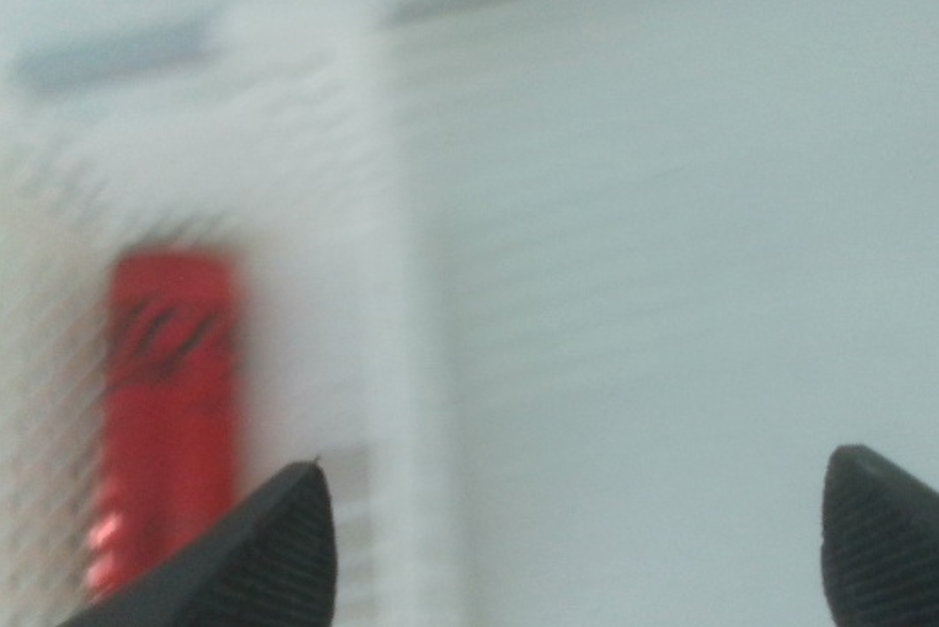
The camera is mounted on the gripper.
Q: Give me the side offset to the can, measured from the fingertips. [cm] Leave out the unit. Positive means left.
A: 16.8
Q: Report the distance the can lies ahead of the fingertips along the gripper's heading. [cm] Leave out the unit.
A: 20.5
